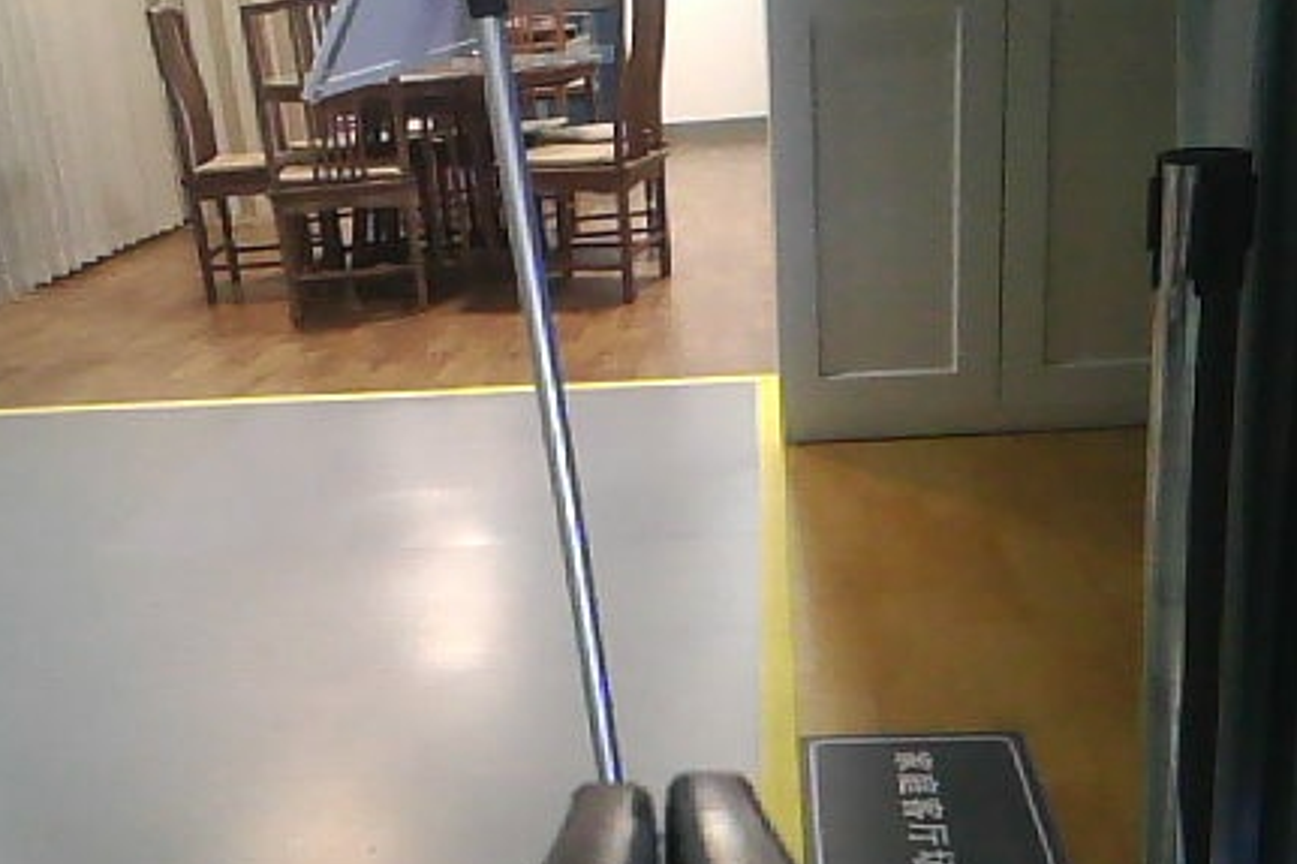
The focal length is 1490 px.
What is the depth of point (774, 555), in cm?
276.8
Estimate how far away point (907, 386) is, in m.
3.398
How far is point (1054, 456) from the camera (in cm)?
322.1
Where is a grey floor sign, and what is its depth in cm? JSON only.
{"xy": [934, 838], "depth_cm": 184.0}
